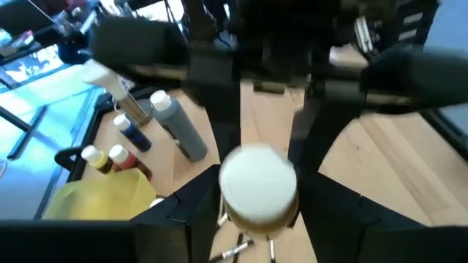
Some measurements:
(1) Tell me how far into the scene the bottle at (170, 114) sits, measured from the camera.
Solution: 39.1 cm
(2) What direction, left or right, puts the gripper in line with the bottle at (170, 114)?
Solution: left
